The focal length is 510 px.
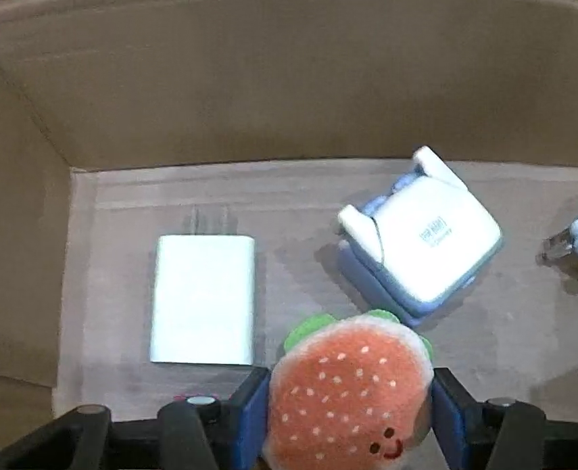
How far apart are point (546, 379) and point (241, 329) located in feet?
0.422

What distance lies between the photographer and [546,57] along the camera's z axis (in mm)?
143

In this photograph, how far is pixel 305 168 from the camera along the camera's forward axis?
0.712ft

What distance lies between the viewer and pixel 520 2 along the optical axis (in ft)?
0.396

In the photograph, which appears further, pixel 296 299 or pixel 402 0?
pixel 296 299

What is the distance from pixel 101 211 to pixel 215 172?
0.178 ft

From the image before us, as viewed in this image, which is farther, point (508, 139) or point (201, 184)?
point (201, 184)

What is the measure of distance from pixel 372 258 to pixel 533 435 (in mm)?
87

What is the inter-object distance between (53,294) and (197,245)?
0.221 ft

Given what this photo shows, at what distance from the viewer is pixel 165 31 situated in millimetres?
138

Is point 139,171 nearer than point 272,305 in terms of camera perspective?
No

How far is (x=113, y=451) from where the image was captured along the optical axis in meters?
0.089

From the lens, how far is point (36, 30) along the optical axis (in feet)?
0.427

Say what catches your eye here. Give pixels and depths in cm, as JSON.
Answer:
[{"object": "burger", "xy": [349, 406], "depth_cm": 13.2}, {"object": "open box", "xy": [19, 228], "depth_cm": 16.7}]

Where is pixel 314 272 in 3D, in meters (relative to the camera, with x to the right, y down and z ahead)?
(0.010, 0.015, 0.202)

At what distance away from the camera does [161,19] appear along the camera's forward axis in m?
0.133

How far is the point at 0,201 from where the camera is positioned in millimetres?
153

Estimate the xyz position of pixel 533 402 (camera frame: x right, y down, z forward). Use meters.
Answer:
(0.101, 0.070, 0.183)
